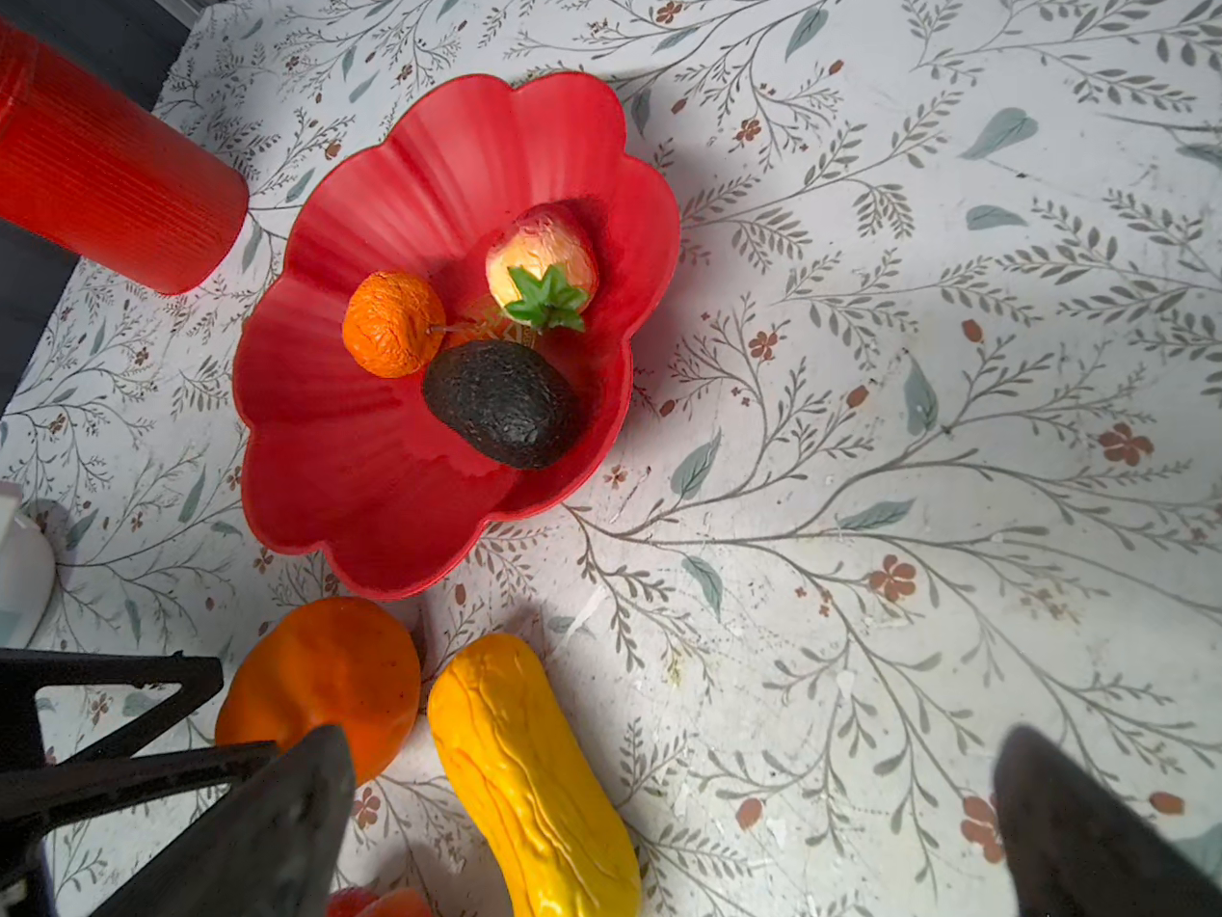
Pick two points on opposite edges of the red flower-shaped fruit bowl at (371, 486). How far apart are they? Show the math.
Actual span ≈ 24.3 cm
Edge pixels: (337, 573), (579, 73)
Span in the image = √((579 − 337)² + (573 − 73)²) = 555 px
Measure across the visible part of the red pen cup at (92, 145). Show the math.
Actual span ≈ 9.8 cm
Edge pixels: (40, 234), (123, 95)
Span in the image = √((123 − 40)² + (234 − 95)²) = 162 px
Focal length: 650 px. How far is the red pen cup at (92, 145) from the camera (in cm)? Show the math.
Depth = focal length × actual span ÷ span in the image = 650 × 9.8 ÷ 162 = 39.3 cm
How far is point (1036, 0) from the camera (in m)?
0.294
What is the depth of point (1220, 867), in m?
0.184
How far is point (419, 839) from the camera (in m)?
0.279
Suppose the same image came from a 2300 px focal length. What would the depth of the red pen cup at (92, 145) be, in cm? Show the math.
Depth = focal length × actual span ÷ span in the image = 2300 × 9.8 ÷ 162 = 139.1 cm
